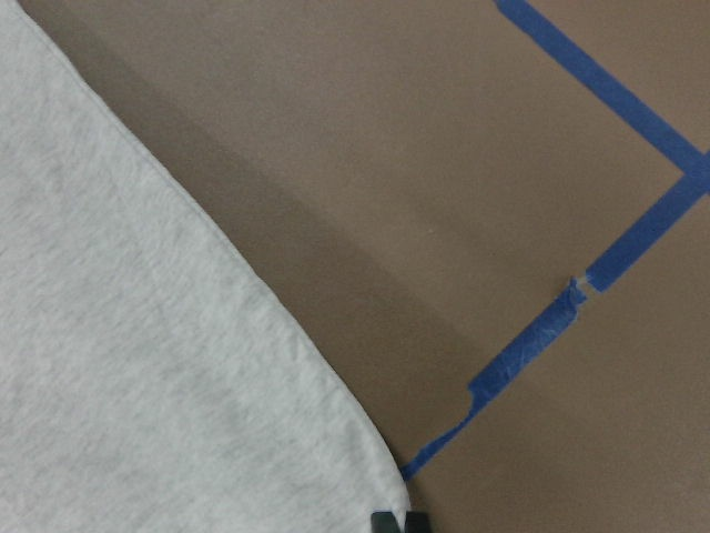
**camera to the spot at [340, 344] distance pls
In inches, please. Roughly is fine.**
~8 in.

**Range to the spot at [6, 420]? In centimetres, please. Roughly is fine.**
~21 cm.

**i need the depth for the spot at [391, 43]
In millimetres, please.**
~211 mm.

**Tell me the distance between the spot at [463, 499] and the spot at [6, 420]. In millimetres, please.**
~188 mm.

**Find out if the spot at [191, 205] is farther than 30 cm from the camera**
No.

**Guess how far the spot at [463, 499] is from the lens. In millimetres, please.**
~187 mm.

